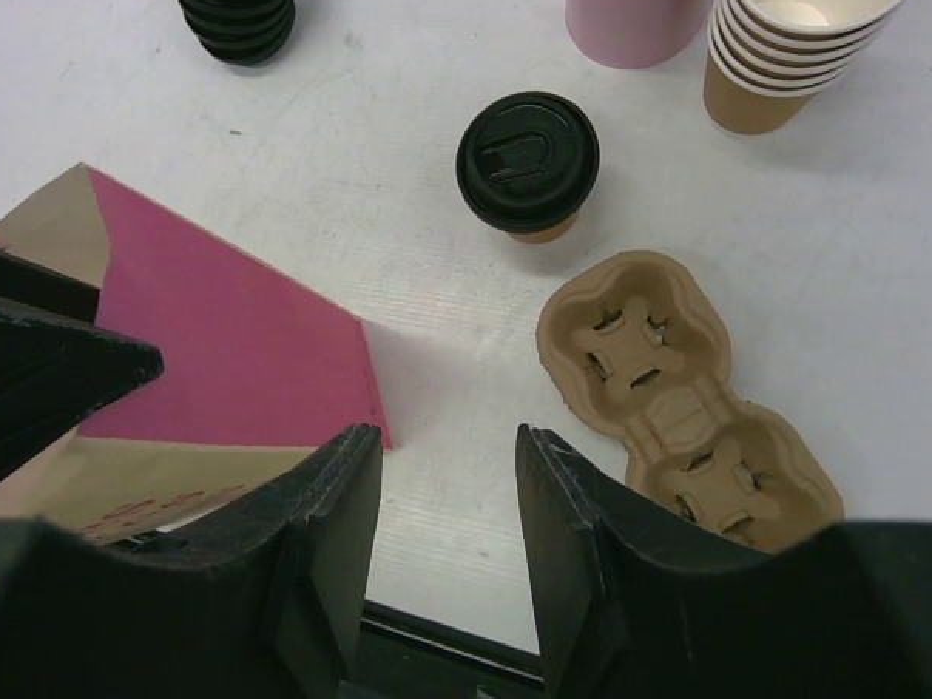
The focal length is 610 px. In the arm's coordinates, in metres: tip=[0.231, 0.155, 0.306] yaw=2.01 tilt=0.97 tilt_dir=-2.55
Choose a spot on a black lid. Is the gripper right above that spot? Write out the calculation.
Black lid: at (530, 150)
Going straight down, the gripper lands at: (531, 386)
Gap right in the picture ≈ 0.007 m
Gap up in the picture ≈ 0.142 m
Picture right, in the arm's axes = (cos(yaw), sin(yaw)) = (cos(2.01), sin(2.01)) = (-0.425, 0.905)
Picture up, in the arm's axes = (-sin(yaw), cos(yaw)) = (-0.905, -0.425)
Move = gap right × picture right + gap up × picture up = 0.007 × (-0.425, 0.905) + 0.142 × (-0.905, -0.425) = (-0.131, -0.054) m
Goal = tip + move = (0.231, 0.155) + (-0.131, -0.054) = (0.100, 0.101) m
Distance to move = √((-0.131)² + (-0.054)²) = 0.142 m
Lined up (within 0.02 m)? 0.142 ≥ 0.02, so no
